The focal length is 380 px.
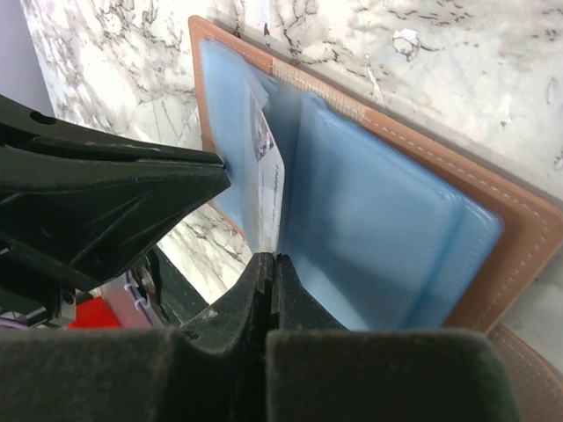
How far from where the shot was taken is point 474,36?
88 mm

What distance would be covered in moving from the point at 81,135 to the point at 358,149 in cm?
12.1

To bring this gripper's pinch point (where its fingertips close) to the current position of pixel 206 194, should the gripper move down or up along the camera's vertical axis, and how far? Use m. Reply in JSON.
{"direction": "up", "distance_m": 0.027}

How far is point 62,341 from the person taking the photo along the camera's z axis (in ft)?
0.109

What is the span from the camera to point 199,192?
7.11 inches

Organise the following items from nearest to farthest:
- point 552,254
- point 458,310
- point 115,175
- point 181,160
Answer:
point 552,254
point 458,310
point 115,175
point 181,160

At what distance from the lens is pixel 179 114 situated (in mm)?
229

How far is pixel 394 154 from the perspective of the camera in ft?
0.352

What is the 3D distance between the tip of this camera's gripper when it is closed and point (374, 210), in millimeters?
50

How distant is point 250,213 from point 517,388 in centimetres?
11.3

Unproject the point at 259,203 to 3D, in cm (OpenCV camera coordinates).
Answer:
(-0.9, -0.3, 14.8)

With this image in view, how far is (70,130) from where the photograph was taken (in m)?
0.165

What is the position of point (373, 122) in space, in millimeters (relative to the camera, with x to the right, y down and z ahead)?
(28, -27, 114)

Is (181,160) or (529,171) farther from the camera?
(181,160)

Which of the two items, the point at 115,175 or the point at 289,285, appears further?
the point at 115,175

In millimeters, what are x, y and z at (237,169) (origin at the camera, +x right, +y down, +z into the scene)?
(-20, -19, 177)

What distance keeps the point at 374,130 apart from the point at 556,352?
0.254 ft

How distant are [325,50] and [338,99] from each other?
0.017 metres

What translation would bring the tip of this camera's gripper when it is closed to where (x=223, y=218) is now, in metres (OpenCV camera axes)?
(-0.032, -0.015, 0.078)

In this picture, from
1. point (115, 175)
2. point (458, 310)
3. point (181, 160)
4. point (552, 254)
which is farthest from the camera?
point (181, 160)

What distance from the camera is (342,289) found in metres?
0.138

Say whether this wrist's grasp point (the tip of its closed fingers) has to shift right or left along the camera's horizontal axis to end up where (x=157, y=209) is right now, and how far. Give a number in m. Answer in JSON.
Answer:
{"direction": "left", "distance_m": 0.055}

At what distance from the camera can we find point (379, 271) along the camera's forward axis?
0.393ft

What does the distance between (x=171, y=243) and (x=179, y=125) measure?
12.8 cm

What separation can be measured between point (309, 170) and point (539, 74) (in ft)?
0.239

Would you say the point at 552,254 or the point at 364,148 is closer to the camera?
the point at 552,254

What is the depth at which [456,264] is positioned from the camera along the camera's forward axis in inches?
3.85
